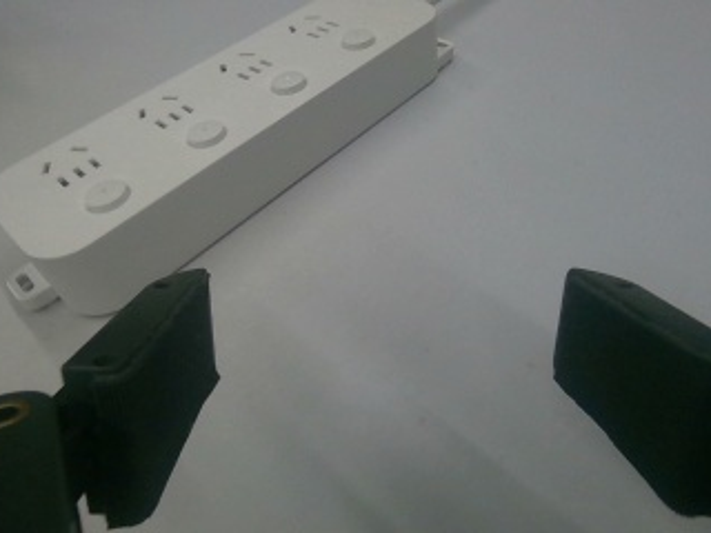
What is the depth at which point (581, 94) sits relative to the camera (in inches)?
8.92

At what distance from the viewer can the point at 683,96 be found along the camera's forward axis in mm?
219

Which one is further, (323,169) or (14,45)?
(14,45)

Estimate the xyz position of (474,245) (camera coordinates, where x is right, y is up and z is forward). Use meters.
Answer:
(0.042, 0.007, 0.173)

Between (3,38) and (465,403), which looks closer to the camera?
(465,403)

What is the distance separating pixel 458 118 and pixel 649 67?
0.320 ft

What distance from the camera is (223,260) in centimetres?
17.9

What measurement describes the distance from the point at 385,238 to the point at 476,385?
64 millimetres

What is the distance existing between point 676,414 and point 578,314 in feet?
0.08

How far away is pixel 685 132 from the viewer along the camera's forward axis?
0.20 metres

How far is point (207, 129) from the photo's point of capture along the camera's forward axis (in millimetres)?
177

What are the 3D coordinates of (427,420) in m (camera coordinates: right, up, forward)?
(0.020, -0.042, 0.133)

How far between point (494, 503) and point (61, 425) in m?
0.10

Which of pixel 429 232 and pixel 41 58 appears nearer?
pixel 429 232

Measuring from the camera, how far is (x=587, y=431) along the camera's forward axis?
0.13 meters

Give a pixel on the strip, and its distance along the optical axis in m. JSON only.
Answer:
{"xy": [203, 143], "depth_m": 0.173}

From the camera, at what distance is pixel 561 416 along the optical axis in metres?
0.13

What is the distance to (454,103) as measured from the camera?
9.11 inches
